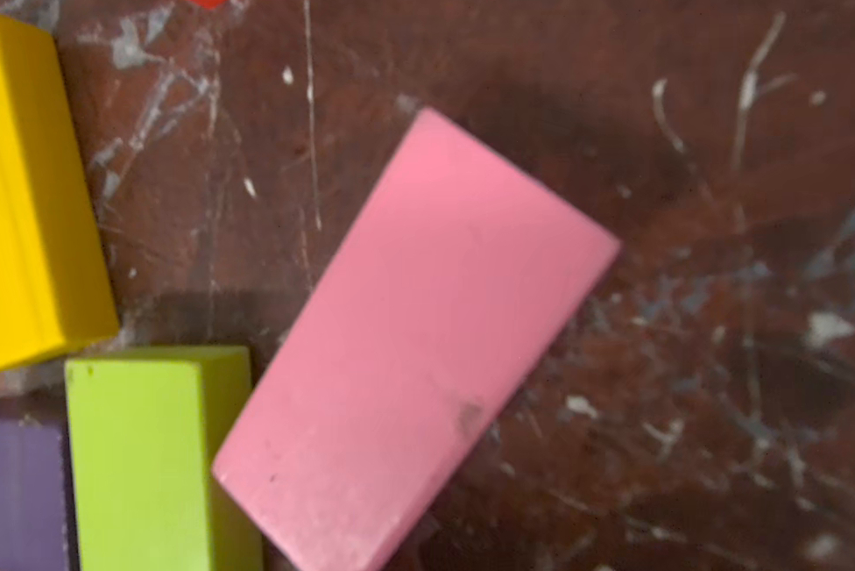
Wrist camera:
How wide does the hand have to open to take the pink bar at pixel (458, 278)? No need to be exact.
around 28 mm
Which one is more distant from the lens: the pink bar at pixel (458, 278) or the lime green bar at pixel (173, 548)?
the lime green bar
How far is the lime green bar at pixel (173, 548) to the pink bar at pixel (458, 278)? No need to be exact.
around 63 mm
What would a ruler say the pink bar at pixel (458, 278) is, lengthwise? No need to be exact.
around 59 mm
